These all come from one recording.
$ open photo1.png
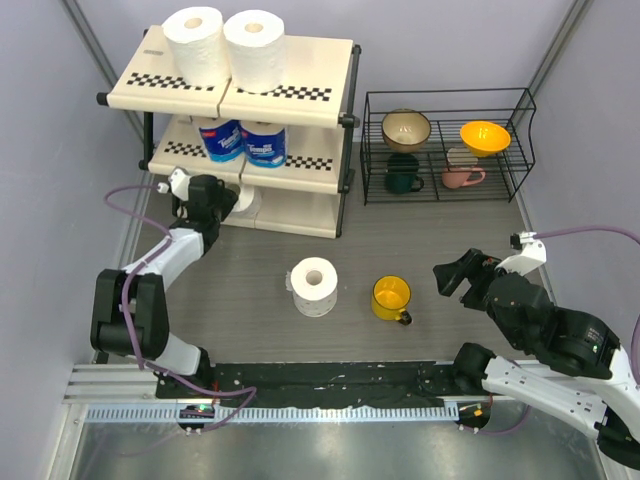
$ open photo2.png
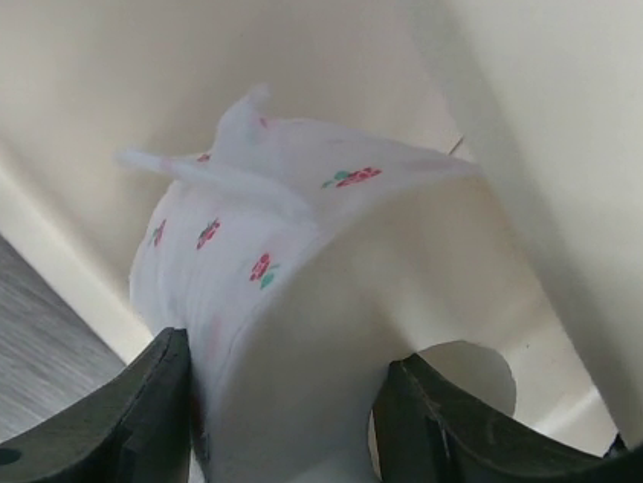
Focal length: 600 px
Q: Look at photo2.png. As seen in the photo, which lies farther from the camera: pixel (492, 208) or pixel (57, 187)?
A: pixel (57, 187)
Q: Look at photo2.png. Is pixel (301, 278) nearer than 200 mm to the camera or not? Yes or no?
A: yes
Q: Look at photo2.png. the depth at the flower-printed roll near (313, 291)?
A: around 107 mm
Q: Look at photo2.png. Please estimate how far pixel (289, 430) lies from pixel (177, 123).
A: around 149 mm
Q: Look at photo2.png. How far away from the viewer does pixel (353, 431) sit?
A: around 118 mm
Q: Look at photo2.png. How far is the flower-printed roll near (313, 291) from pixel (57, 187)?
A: around 137 mm
